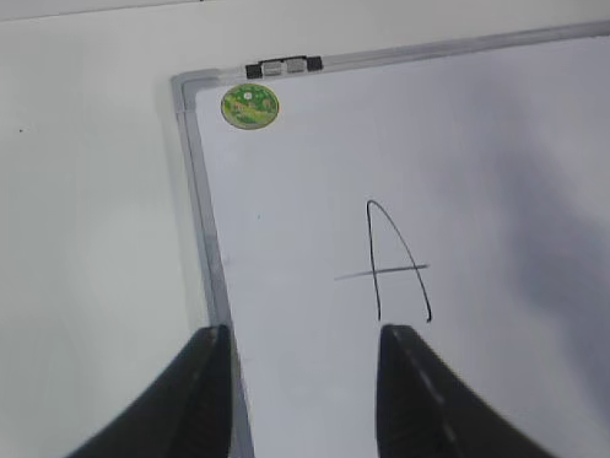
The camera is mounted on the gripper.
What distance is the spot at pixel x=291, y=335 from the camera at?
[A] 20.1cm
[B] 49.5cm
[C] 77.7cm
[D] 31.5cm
B

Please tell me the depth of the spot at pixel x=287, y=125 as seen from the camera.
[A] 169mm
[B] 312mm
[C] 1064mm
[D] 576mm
D

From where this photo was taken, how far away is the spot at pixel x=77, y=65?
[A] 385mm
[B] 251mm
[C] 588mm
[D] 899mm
C

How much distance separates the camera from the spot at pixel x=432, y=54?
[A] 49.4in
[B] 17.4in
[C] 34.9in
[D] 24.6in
D

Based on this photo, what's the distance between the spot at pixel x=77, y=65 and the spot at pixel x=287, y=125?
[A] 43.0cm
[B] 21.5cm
B

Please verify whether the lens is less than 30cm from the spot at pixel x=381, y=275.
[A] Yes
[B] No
B

